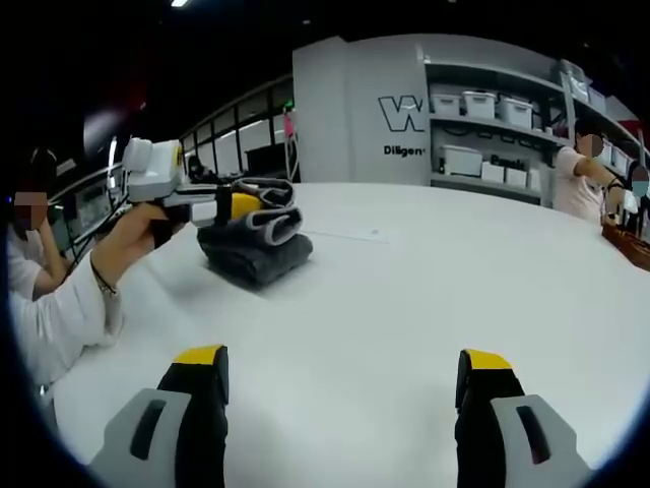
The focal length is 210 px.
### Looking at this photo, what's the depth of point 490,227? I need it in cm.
approx. 40 centimeters

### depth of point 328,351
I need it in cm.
approx. 17 centimeters

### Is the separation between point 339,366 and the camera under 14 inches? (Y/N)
Y

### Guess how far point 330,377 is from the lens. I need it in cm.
approx. 14 centimeters

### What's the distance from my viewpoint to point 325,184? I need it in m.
approx. 0.98 meters

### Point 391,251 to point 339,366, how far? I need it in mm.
approx. 208 millimeters

